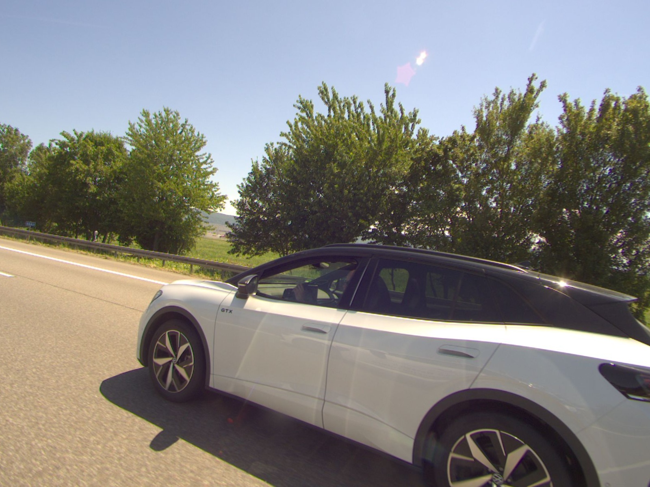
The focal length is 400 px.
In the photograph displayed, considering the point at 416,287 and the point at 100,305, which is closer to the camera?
the point at 416,287

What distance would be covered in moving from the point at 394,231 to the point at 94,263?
13.6 metres

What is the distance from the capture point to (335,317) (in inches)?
110

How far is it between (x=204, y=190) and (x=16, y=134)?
27.8 meters

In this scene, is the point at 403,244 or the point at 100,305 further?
the point at 403,244

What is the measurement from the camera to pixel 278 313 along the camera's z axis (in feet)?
10.3

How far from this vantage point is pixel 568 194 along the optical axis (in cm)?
1429

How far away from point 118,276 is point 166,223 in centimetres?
1594

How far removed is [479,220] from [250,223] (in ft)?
40.0

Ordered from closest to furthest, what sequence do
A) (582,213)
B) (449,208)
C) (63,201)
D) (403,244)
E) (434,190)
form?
(582,213) < (449,208) < (434,190) < (403,244) < (63,201)

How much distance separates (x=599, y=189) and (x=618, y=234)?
1.69 m

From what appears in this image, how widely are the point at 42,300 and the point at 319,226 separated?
41.5 ft

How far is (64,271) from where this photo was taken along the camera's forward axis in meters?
12.7

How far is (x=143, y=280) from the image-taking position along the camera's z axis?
13114 mm

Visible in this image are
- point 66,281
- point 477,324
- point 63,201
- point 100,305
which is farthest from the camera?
point 63,201

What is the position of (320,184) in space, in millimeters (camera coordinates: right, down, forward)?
(-241, -2706, 19222)

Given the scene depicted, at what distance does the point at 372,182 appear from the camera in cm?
2012

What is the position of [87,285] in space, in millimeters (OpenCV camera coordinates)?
(-6215, 1066, 10284)

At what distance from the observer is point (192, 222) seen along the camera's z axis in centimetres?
2783

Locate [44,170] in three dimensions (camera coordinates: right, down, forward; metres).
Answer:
(-23.66, -5.97, 33.34)

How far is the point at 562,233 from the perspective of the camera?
48.1ft

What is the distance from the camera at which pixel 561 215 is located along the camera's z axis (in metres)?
14.4

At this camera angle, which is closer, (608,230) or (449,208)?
(608,230)
